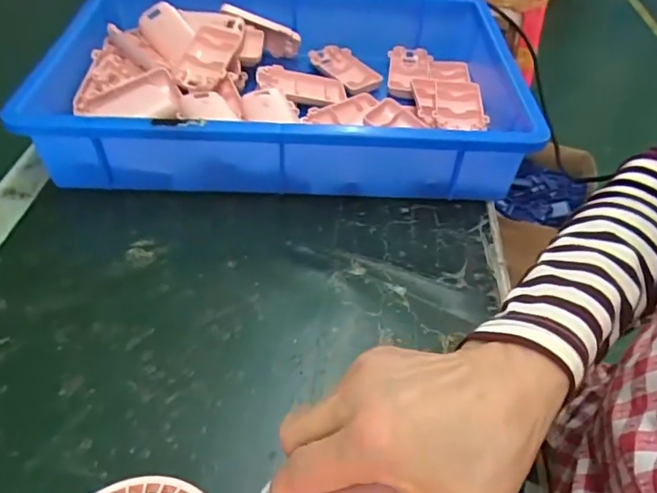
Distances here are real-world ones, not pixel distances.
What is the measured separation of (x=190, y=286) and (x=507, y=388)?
0.854 feet

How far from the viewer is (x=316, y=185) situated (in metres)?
0.470

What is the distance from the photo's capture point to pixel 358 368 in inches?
9.35

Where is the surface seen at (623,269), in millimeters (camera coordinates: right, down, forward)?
(147, 12, 264)

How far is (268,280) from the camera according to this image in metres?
0.411

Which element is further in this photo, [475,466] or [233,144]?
[233,144]

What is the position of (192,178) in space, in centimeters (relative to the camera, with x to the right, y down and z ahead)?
(-11.9, -6.0, 47.0)

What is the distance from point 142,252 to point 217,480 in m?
0.196

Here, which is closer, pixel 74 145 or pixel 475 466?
pixel 475 466

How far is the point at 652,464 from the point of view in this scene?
196mm

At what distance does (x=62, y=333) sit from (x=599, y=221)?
1.141ft

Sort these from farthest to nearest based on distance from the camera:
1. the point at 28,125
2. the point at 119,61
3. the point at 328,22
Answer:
the point at 328,22
the point at 119,61
the point at 28,125

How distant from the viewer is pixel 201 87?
505 millimetres

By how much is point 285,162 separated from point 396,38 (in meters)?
0.346

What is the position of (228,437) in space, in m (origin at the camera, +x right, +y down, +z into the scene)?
(-0.061, 0.116, 0.323)

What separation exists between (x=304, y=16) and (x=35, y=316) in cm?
47.8

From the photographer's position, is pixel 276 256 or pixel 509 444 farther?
pixel 276 256

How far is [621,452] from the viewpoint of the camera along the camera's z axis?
213 mm

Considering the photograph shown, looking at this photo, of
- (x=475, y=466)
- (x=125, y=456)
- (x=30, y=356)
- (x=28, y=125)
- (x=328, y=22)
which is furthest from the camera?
(x=328, y=22)

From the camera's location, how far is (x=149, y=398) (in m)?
0.337

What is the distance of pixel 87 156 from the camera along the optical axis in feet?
1.452

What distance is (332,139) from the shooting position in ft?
1.375

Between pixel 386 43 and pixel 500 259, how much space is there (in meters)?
0.392
